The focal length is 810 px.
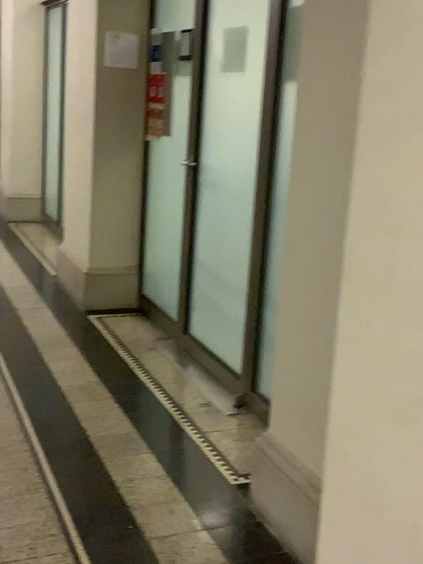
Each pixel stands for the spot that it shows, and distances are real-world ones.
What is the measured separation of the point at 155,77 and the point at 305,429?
117 inches

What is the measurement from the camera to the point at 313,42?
2.46 meters

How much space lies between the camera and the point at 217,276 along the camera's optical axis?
14.1 ft

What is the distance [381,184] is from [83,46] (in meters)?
3.84

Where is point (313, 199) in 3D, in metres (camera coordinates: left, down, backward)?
(-0.32, -0.26, -2.53)

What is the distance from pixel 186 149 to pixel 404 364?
331 cm

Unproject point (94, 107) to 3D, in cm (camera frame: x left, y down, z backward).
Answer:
(71, -106, -492)

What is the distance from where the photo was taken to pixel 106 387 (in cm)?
383

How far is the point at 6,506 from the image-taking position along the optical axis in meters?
2.72

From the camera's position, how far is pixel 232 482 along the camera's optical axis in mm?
2971

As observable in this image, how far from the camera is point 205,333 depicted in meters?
4.43

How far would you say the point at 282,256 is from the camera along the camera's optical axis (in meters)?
3.41

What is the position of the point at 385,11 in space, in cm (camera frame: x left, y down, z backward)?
(-32, -50, -148)

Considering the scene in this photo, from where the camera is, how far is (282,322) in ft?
10.6

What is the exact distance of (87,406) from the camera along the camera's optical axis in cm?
359
